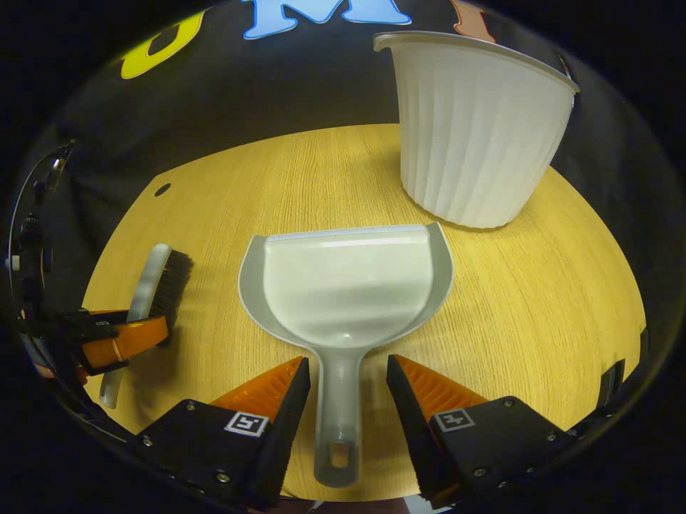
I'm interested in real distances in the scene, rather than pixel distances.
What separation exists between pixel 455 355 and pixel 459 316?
41 mm

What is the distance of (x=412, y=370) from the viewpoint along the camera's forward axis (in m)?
0.122

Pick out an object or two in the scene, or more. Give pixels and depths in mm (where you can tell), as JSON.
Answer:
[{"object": "pale dustpan", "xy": [346, 285], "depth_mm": 210}, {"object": "desktop", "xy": [528, 300], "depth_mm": 178}, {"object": "white ribbed garbage bin", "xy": [474, 135]}, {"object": "broom", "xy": [152, 285], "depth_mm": 189}]

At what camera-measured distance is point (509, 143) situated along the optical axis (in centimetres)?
13.5

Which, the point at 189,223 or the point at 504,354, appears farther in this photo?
the point at 189,223

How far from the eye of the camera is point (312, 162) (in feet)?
1.120

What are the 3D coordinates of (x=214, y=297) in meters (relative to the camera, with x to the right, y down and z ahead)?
(-0.140, 0.049, 0.217)

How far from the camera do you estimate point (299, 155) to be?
14.31 inches

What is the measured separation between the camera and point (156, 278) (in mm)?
195

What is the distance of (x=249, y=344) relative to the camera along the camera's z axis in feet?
0.609

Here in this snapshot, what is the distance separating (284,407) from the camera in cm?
8.9

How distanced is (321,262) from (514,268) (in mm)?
213

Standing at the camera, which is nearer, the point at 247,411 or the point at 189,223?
the point at 247,411

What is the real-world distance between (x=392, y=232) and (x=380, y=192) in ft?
0.282

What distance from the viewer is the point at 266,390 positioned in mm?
103

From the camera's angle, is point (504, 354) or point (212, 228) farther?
point (212, 228)

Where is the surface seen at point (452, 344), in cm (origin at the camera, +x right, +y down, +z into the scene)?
(9.6, 8.6, 16.9)

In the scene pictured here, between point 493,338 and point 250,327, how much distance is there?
229mm
